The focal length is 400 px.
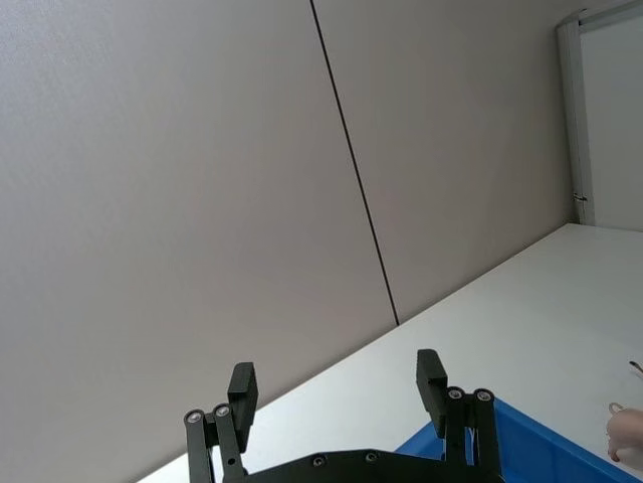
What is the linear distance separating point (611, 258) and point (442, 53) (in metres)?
0.406

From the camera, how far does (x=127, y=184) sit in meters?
0.417

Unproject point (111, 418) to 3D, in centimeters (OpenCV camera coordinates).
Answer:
(-23.1, 19.9, 42.8)

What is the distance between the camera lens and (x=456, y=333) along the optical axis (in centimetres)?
54.2

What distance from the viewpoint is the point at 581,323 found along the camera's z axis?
19.21 inches

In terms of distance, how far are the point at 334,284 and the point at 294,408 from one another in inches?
6.50

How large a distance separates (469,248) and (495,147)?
0.562ft

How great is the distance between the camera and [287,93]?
487mm

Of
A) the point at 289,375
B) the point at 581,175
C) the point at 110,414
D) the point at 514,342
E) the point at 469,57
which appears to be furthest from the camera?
the point at 581,175

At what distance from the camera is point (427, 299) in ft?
2.071

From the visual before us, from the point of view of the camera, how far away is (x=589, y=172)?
2.241ft

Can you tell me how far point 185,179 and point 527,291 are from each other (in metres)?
0.505

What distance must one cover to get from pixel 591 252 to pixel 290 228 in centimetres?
49.7

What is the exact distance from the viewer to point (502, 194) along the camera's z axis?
675mm

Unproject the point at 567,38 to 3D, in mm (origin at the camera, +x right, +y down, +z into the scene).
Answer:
(396, -319, 635)

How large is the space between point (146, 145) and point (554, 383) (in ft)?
1.638

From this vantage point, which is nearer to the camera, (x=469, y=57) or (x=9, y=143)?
(x=9, y=143)

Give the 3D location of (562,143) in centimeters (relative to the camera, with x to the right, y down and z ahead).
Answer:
(43.7, -16.8, 71.7)

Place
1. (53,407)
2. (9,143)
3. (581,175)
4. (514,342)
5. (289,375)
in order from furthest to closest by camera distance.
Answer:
(581,175), (289,375), (514,342), (53,407), (9,143)

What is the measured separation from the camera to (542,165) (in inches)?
27.73

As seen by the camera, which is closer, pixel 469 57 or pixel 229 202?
pixel 229 202

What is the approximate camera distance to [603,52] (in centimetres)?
59.9
